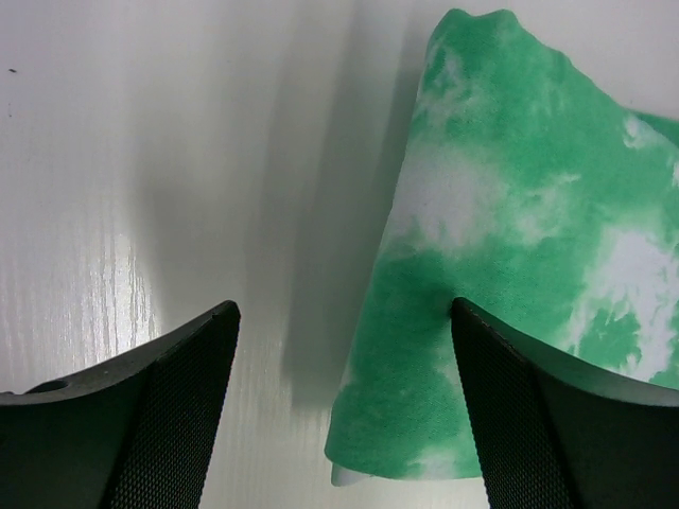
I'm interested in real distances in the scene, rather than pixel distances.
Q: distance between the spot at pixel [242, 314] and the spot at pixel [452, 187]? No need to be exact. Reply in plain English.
I'd say 103 mm.
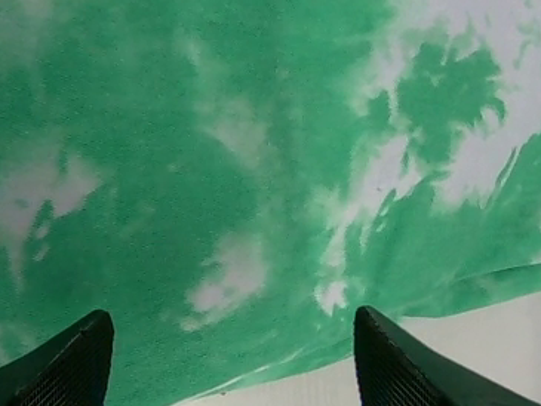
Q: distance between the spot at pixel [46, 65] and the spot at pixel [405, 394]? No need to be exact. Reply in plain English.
I'd say 124 mm.
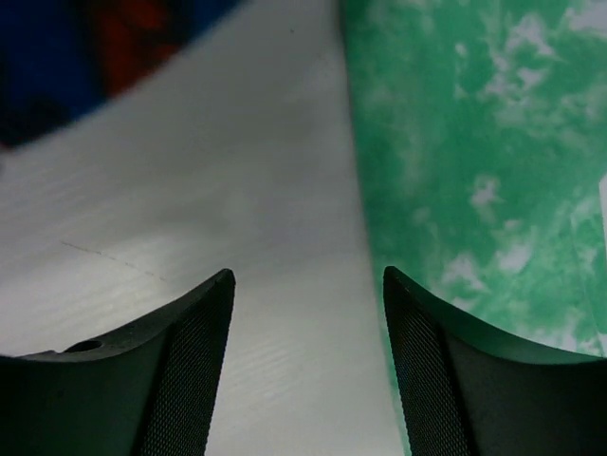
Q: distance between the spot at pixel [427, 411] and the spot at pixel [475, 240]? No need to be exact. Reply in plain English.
I'd say 106 mm.
